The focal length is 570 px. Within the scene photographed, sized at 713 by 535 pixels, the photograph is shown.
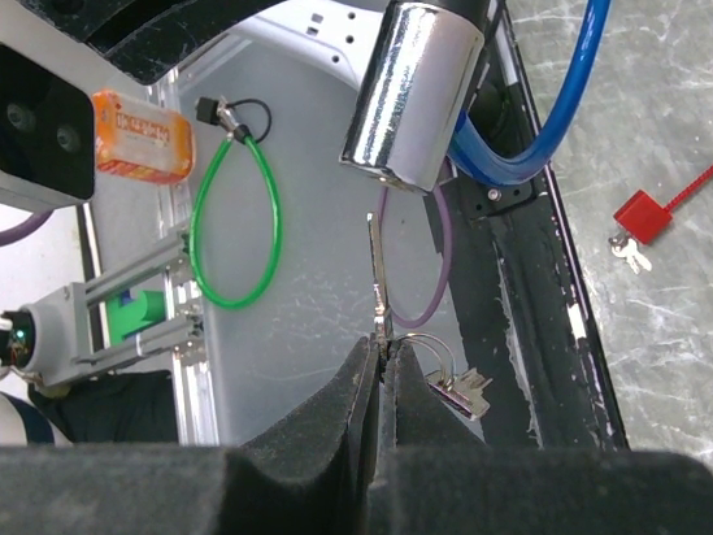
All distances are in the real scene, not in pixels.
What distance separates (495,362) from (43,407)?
851 mm

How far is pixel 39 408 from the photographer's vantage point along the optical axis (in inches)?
40.39

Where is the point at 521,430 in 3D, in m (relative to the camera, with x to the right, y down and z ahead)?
(0.148, 0.146, 0.490)

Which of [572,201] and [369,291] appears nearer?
[572,201]

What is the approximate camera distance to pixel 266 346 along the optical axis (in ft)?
2.334

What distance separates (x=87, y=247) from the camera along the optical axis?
2668 millimetres

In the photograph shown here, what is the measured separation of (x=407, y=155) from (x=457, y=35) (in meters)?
0.033

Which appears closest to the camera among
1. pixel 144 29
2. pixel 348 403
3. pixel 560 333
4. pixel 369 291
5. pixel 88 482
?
pixel 88 482

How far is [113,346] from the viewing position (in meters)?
0.928

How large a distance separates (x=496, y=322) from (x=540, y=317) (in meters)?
0.041

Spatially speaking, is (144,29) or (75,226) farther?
(75,226)

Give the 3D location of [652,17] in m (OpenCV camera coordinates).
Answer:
(0.252, -0.213, 0.459)

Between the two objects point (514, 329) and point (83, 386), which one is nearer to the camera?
point (514, 329)

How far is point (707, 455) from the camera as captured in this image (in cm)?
40.1

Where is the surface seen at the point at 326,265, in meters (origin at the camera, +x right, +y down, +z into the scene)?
(-0.033, -0.002, 0.658)

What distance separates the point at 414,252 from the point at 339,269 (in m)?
0.103

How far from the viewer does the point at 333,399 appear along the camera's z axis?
0.321 ft

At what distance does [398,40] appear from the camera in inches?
5.46

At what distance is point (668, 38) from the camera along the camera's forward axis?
0.450m

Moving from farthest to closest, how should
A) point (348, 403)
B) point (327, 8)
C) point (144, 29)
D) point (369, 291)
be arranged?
point (369, 291) → point (327, 8) → point (144, 29) → point (348, 403)

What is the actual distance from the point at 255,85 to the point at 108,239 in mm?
2098

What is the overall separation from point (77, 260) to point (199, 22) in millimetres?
2633

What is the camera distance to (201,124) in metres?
0.834
